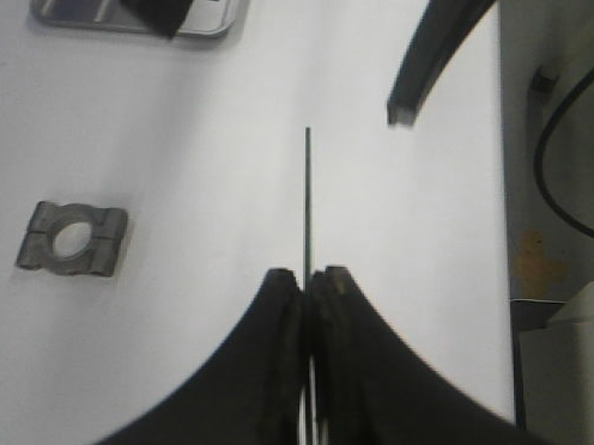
Query: How far is the spot at (168, 182) from me, looking through this camera? Reply in plain English.
Result: Its depth is about 0.359 m.
Query: Distance of the spot at (2, 48) from the lens? Reply in plain English.
Result: The camera is 0.407 m from the spot at (2, 48).
Query: Of the spot at (341, 297) and the spot at (531, 84), which sits deeper in the scene? Reply in plain English.
Result: That would be the spot at (531, 84).
Query: More than 0.047 m between the camera and the spot at (418, 407)? Return a boolean.
Result: True
Query: The spot at (338, 32) nearer to the lens than the spot at (205, 425)? Return a boolean.
Result: False
Query: I need the actual distance from the spot at (338, 32) to the spot at (168, 182), not the on-screen one. Reply in plain English.
Result: roughly 0.158 m
Query: If you measured straight from the spot at (531, 84) to the spot at (418, 407) with a ruler, what would you get? Reply in plain English.
Result: Straight line: 1.350 m.
Query: I'd like to know the distance between the spot at (2, 48) and the spot at (205, 425). Reply in plain English.
Result: Straight line: 0.418 m.
